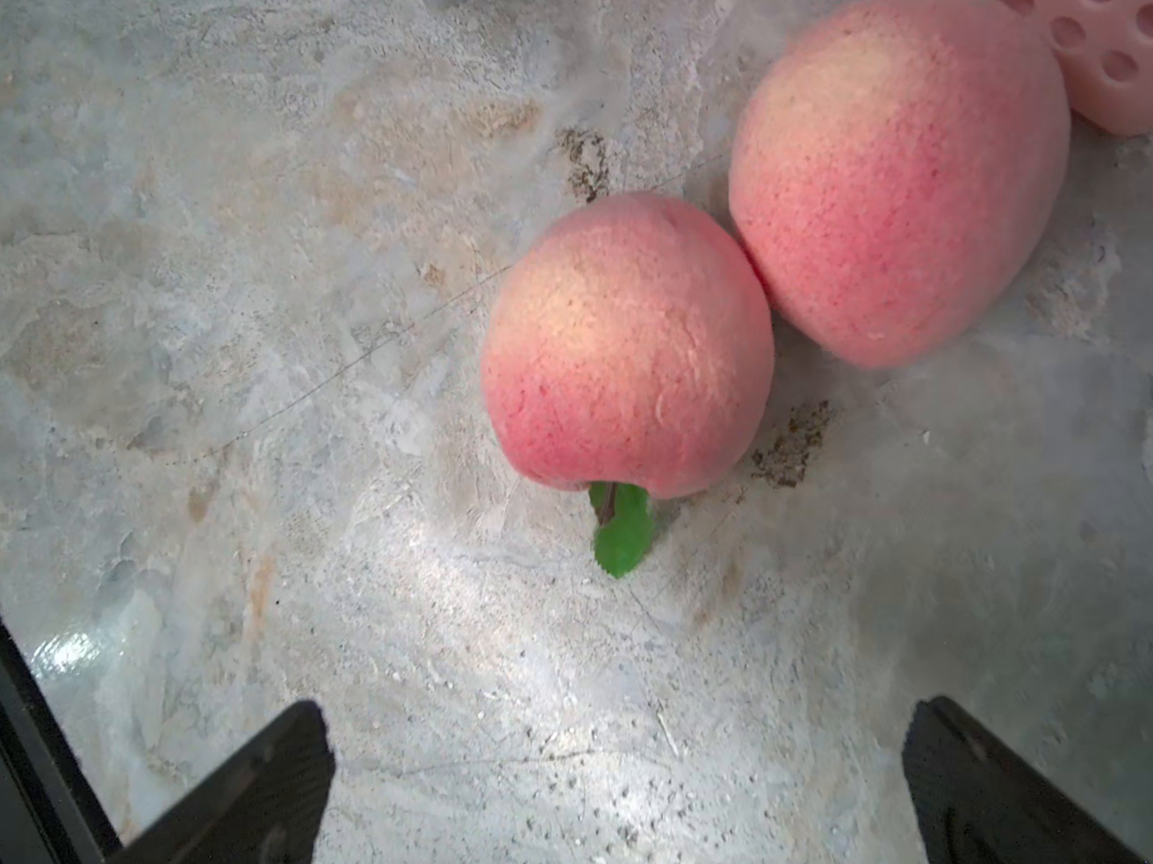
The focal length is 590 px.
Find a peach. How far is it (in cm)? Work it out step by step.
Position in the image: (630, 332)
Endpoints: (617, 481), (642, 194)
Size in pixels = √((642 - 617)² + (481 - 194)²) = 288 px
Actual size ≈ 6.3 cm
Depth = focal length · actual size / size in pixels = 590 · 6.3 / 288 = 12.9 cm
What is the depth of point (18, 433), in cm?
25.4
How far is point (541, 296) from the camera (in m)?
0.130
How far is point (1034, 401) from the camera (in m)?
0.160
